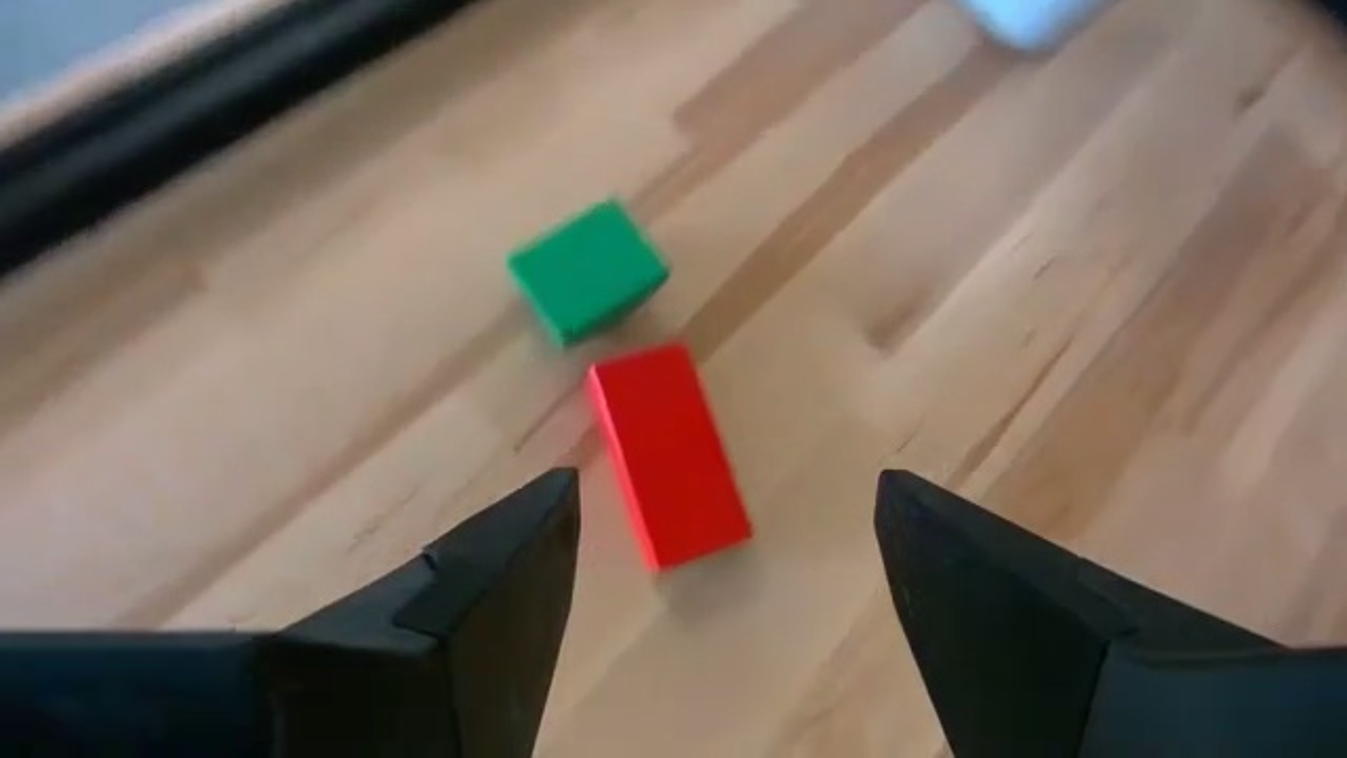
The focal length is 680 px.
the red bar width across ... 3 centimeters.
the green cube span across ... 4 centimeters.
the red bar measured length ... 6 centimeters.
